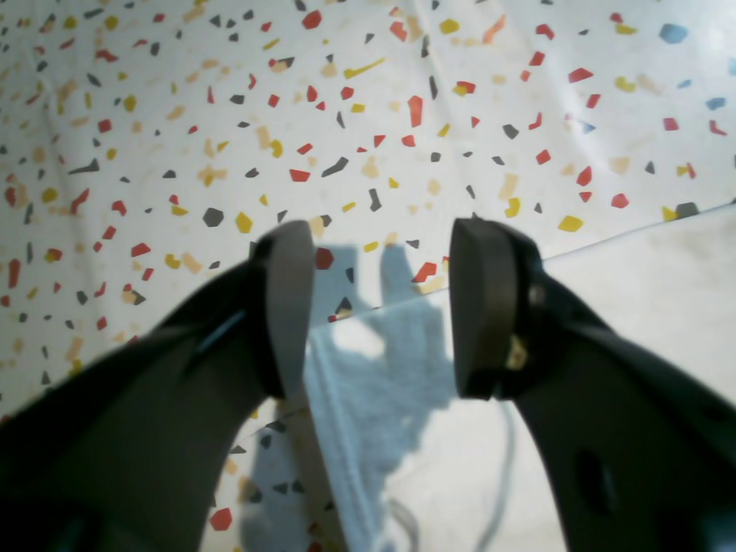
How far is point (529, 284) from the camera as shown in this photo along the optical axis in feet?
0.271

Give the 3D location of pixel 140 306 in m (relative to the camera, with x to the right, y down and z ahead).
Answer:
(-0.154, 0.021, 0.293)

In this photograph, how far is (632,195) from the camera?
230mm

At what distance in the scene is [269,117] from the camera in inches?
11.44

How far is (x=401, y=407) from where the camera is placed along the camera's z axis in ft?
0.802

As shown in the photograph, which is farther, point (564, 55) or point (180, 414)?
point (564, 55)

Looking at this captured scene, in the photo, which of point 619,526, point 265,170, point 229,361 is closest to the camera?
point 619,526

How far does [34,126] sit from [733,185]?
1.555 ft

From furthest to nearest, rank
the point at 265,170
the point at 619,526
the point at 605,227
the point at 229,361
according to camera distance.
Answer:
the point at 265,170 → the point at 605,227 → the point at 229,361 → the point at 619,526

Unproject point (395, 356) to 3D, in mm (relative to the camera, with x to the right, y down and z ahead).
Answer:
(17, 48, 249)

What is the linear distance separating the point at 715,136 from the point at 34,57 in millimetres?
481

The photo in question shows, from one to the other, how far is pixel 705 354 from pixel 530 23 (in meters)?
0.221

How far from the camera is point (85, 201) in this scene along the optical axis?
313 mm

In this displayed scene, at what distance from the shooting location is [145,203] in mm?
303

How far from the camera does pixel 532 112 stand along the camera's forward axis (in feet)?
0.819

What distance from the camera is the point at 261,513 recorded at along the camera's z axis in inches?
10.01

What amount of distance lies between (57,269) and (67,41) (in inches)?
7.07

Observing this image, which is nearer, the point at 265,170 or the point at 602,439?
the point at 602,439

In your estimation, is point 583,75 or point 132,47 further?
point 132,47

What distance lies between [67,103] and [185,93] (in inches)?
3.88

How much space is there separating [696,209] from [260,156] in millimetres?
268

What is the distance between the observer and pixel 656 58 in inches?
9.32

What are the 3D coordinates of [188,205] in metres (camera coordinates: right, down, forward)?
(-0.123, -0.049, 0.295)
